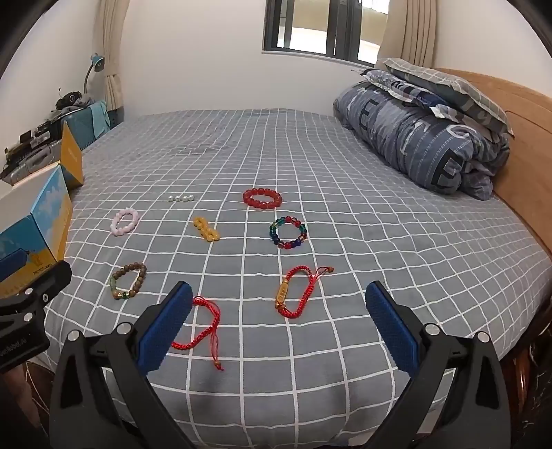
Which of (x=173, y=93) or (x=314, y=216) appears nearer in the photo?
(x=314, y=216)

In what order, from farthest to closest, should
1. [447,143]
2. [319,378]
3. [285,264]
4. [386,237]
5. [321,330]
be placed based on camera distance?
[447,143]
[386,237]
[285,264]
[321,330]
[319,378]

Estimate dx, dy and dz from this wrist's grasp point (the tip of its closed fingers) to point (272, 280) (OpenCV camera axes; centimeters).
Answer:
(-1.2, 3.0, 12.4)

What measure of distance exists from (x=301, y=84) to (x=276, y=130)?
1.401 ft

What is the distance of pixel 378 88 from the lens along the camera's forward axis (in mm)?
784

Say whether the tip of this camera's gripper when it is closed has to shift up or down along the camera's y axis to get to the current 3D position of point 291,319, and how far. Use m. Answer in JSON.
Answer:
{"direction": "down", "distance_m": 0.063}

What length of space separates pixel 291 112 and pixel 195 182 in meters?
0.880

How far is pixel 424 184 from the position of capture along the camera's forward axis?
21.94 inches

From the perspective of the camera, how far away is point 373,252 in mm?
309

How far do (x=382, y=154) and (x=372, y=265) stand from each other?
2.136ft

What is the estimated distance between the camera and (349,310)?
0.726ft

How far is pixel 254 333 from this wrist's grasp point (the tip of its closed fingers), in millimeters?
99

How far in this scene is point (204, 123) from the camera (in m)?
0.945

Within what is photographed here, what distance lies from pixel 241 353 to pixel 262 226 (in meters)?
0.205

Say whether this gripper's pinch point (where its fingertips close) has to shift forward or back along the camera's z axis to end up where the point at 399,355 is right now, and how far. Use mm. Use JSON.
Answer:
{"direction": "back", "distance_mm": 64}

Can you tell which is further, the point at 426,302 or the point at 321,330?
the point at 426,302

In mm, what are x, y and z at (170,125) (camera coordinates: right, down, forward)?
(-579, -516, 907)

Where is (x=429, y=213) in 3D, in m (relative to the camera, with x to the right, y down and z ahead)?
(0.341, -0.026, 0.406)

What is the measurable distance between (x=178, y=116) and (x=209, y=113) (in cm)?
18.5

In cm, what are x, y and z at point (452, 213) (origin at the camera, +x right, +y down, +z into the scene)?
(44.2, -3.1, 42.0)

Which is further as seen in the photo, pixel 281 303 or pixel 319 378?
pixel 281 303

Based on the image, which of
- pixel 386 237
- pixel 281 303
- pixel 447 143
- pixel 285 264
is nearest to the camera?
pixel 281 303

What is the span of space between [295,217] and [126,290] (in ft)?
0.946

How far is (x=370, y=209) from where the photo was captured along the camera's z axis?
0.406 metres

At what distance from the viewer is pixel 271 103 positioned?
43.59 inches

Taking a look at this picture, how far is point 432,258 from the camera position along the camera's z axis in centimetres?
29.6

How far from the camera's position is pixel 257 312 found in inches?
8.40
